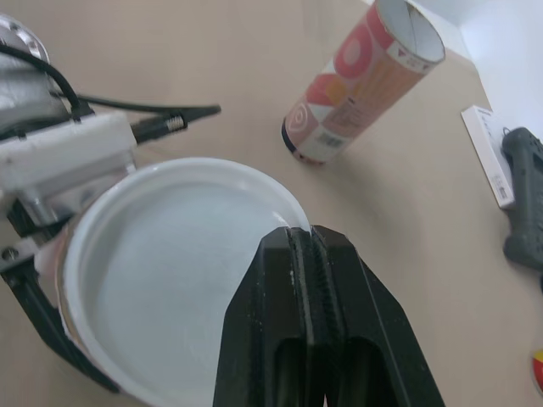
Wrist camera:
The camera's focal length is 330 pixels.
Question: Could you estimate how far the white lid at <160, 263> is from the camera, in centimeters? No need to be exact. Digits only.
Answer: 10

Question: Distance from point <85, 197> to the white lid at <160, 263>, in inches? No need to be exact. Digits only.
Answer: 2

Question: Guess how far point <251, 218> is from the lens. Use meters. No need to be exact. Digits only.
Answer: 0.11

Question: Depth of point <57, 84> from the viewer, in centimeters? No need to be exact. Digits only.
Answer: 19

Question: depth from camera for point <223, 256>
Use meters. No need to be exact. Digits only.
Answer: 0.10

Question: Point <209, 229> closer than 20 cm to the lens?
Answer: Yes.

